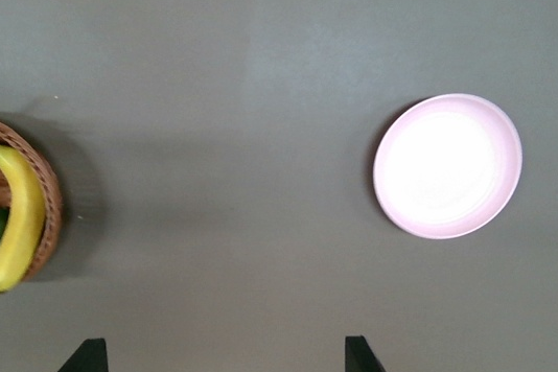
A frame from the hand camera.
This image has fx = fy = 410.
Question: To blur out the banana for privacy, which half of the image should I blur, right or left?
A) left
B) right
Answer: A

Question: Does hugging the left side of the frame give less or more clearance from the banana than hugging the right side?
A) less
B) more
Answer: A

